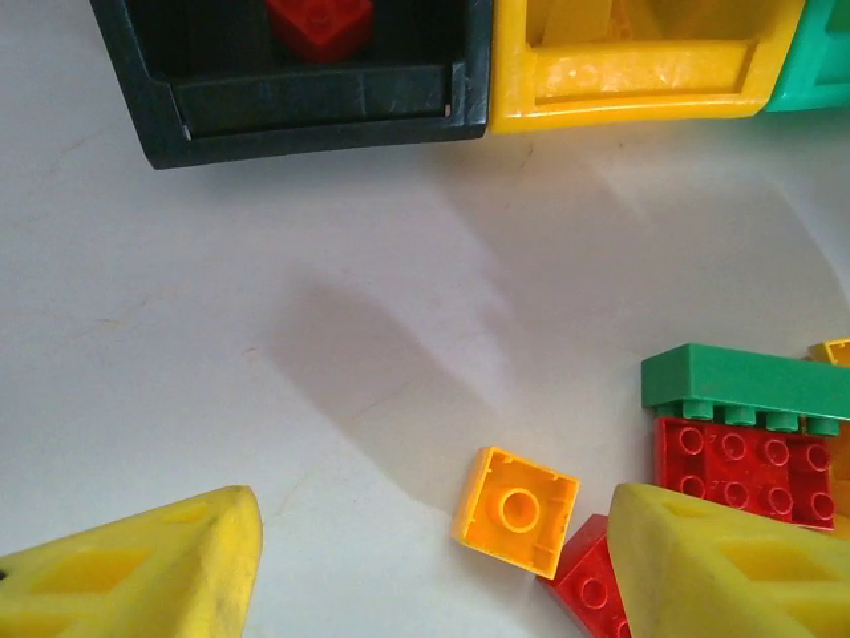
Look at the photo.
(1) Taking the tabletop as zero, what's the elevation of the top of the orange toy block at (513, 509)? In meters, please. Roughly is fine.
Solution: Approx. 0.02 m.
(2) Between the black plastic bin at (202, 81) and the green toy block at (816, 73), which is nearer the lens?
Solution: The black plastic bin.
